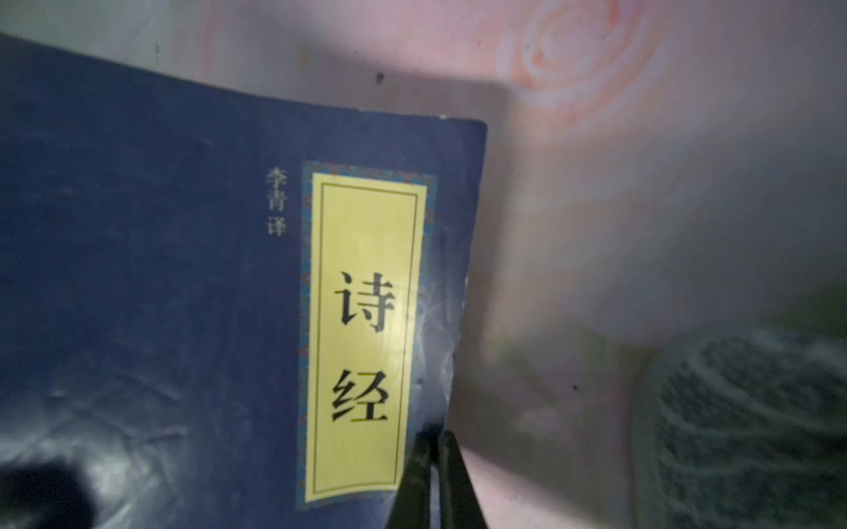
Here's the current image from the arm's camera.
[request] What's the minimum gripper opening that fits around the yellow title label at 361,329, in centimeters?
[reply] 2.7 centimeters wide.
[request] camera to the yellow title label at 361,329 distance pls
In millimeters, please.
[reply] The yellow title label at 361,329 sits about 78 millimeters away.
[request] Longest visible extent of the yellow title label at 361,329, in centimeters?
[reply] It comes to about 8.2 centimeters.
